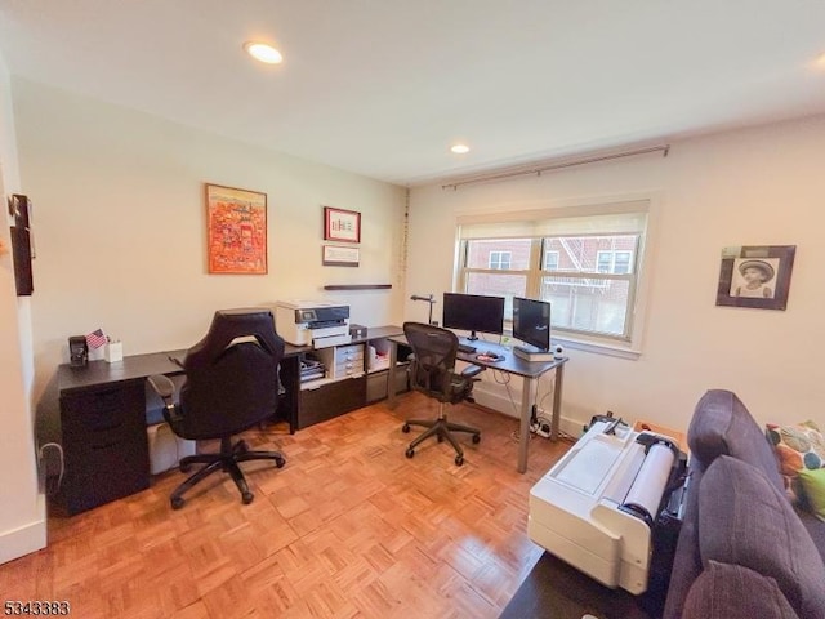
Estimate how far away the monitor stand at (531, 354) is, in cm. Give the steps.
Opposite edges: (513, 348), (553, 360)
True size ≈ 33.1 cm
Apparent size = √((553 - 513)² + (360 - 348)²) = 42 px
Focal length ≈ 350 px
Depth = focal length · true size / apparent size = 350 · 33.1 / 42 = 275.8 cm
